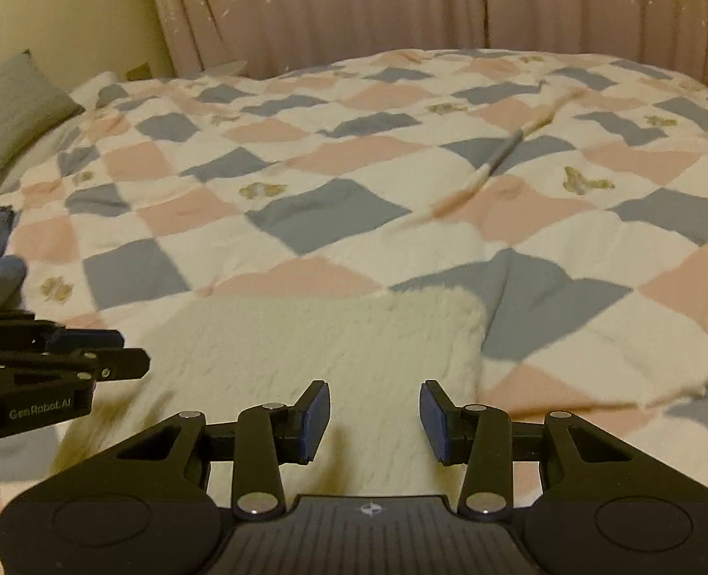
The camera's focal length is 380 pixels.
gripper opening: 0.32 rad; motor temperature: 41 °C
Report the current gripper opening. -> 0.32 rad
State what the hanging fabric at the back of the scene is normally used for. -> Covering a window
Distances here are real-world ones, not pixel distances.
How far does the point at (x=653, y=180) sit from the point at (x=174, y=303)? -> 25.5in.
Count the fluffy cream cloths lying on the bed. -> There is one fluffy cream cloth.
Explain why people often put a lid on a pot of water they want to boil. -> The lid traps heat, so the water boils sooner.
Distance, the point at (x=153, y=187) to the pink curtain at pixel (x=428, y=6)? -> 51.8in.
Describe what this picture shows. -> A black gripper faces a bed with a pink, grey and white diamond-patterned cover and a fluffy cream cloth on it, with a curtain behind and part of a second gripper on the left.
